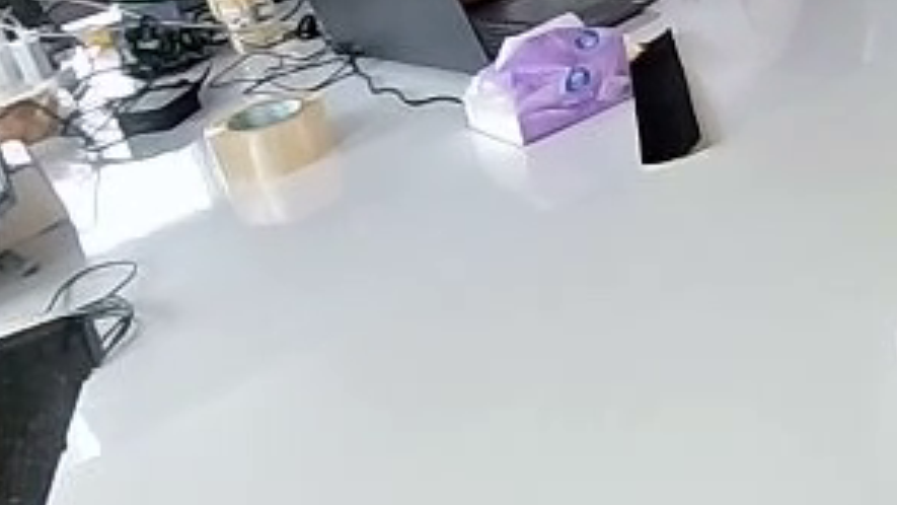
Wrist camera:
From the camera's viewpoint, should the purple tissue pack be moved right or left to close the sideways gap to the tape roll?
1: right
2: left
2
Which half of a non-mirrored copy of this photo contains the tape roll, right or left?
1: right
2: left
2
